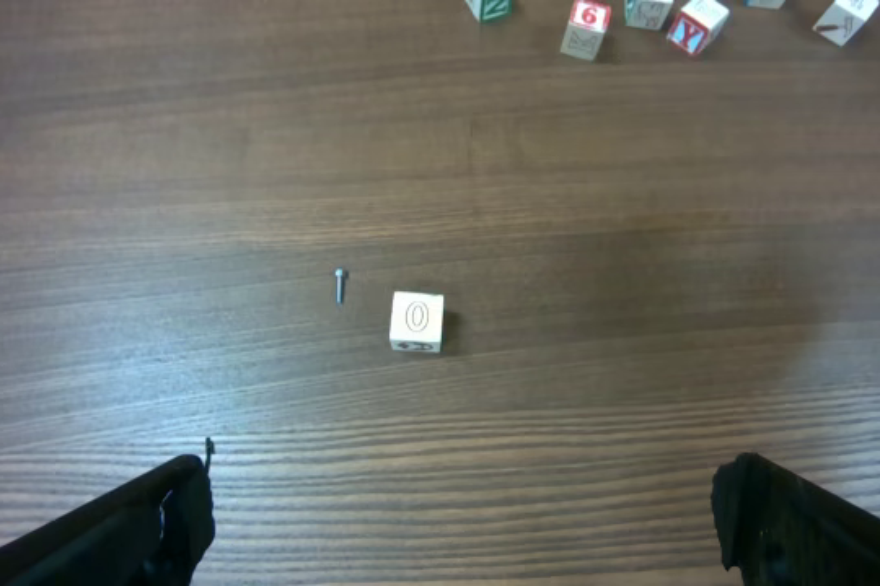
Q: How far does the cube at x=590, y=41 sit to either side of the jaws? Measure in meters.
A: Just about 0.093 meters to the right.
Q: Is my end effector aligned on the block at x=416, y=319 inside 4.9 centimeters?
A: no
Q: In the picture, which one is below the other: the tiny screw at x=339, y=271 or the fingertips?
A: The fingertips appear below the tiny screw at x=339, y=271 in the picture.
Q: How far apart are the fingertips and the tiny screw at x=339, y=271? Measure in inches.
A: Around 10.7 inches, I'd say.
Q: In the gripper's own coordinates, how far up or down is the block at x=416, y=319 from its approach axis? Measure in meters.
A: Shift 0.080 meters down.
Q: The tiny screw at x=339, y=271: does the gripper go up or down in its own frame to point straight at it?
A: Move the gripper down.
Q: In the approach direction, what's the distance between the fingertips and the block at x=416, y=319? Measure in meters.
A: 0.206 meters along the approach axis.
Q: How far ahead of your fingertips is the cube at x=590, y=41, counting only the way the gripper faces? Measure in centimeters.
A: Close to 39.5 centimeters.
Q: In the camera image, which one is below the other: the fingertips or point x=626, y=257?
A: In the camera image, the fingertips are below point x=626, y=257.
